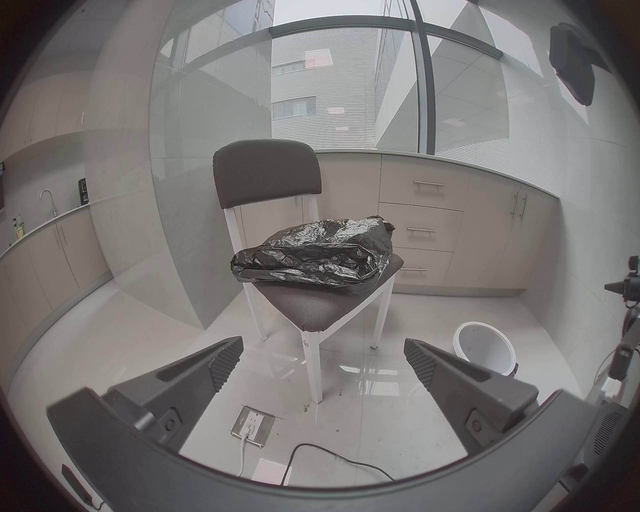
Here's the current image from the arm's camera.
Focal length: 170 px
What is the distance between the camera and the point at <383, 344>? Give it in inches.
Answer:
The point at <383, 344> sits 27.7 in from the camera.
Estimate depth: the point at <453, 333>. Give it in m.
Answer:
The point at <453, 333> appears at a camera distance of 0.695 m.
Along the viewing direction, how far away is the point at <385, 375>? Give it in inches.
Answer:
The distance between the lens and the point at <385, 375> is 22.3 in.
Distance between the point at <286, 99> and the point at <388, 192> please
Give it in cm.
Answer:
The distance separating the point at <286, 99> and the point at <388, 192> is roughly 114.5 cm.
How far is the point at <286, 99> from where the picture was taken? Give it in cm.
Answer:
In camera coordinates, the point at <286, 99> has a depth of 105.2 cm.
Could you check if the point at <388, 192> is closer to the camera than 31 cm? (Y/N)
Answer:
N
